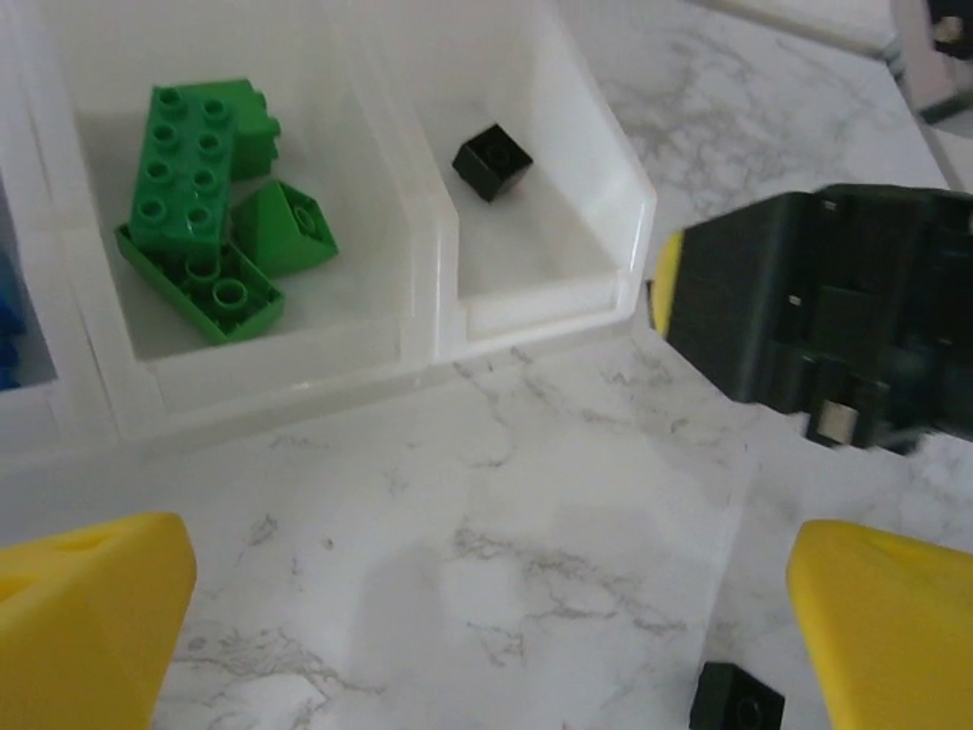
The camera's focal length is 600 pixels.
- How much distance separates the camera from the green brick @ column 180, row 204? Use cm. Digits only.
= 22.7
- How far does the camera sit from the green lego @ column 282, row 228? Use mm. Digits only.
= 258
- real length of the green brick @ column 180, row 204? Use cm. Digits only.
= 6.4
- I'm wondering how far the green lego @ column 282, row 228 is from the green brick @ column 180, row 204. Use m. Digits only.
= 0.043
